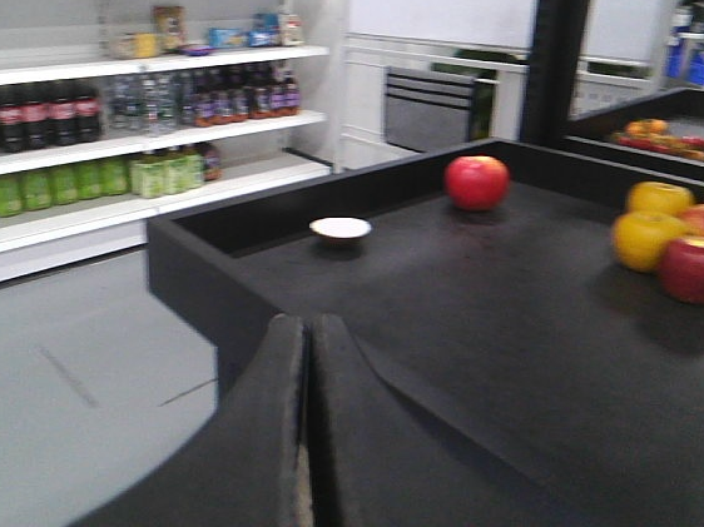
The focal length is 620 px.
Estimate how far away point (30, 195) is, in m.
2.439
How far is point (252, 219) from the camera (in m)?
0.868
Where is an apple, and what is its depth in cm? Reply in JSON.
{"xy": [479, 183], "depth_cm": 98.6}
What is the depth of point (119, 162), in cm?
262.0
